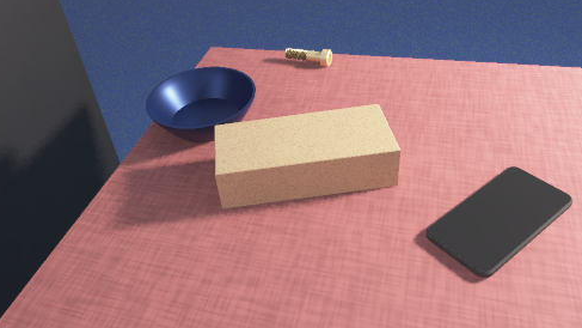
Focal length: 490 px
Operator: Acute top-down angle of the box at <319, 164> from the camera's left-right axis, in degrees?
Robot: 7°
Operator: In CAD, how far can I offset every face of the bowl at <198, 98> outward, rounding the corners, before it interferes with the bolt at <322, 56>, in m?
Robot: 0.11 meters
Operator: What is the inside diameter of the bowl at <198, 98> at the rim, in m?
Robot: 0.13 meters
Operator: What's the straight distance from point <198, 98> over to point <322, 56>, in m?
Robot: 0.19 meters
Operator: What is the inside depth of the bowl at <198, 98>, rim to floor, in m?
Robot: 0.04 meters
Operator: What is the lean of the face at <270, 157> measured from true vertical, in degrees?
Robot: 90°
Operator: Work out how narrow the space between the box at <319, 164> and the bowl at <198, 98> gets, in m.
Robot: 0.01 meters
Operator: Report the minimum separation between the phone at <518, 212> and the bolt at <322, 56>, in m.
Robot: 0.30 meters
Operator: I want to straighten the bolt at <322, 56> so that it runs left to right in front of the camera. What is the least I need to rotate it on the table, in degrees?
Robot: 21°
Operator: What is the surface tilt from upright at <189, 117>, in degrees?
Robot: 90°
